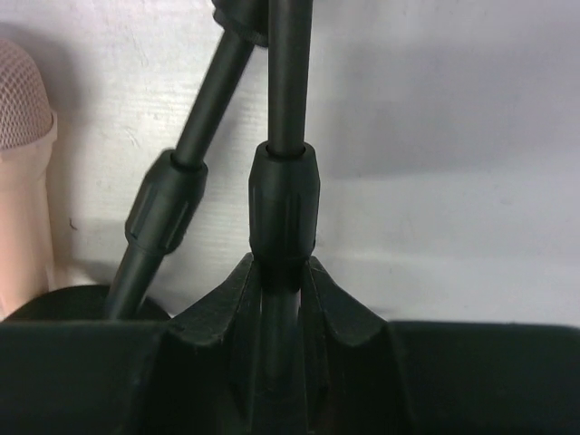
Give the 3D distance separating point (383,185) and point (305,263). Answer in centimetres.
about 7.1 cm
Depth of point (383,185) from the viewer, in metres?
about 0.176 m
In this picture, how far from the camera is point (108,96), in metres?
about 0.161 m
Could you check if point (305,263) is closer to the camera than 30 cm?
yes
